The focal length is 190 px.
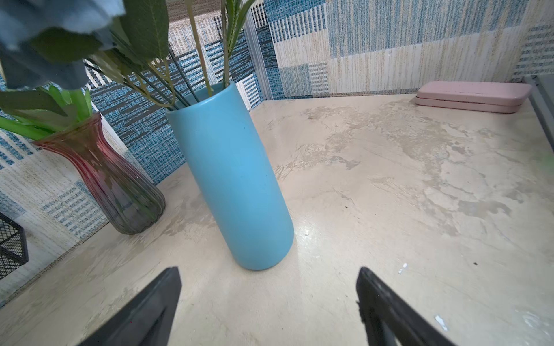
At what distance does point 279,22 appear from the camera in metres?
0.672

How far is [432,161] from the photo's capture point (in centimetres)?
32.4

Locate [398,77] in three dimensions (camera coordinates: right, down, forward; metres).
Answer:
(0.386, -0.244, 0.565)

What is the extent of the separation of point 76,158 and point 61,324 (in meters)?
0.239

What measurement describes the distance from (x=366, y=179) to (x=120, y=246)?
484 millimetres

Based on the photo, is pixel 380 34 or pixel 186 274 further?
pixel 380 34

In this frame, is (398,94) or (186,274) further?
(398,94)

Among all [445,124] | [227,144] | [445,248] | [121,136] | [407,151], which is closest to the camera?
[227,144]

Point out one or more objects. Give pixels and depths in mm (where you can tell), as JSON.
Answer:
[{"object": "reddish glass vase", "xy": [99, 174]}, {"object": "pink case", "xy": [470, 96], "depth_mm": 386}, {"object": "tall blue vase", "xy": [231, 179], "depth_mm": 191}]

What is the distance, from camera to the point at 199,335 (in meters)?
0.230

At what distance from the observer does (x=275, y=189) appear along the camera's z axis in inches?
9.21

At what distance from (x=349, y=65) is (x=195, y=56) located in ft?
1.614

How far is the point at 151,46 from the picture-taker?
0.447 ft

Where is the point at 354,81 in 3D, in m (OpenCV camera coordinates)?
(0.292, -0.264, 0.640)

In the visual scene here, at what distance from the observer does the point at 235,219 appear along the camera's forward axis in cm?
21.5

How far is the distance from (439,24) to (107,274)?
2.814ft

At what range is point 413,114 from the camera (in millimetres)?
441

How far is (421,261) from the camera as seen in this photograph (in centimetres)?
22.1
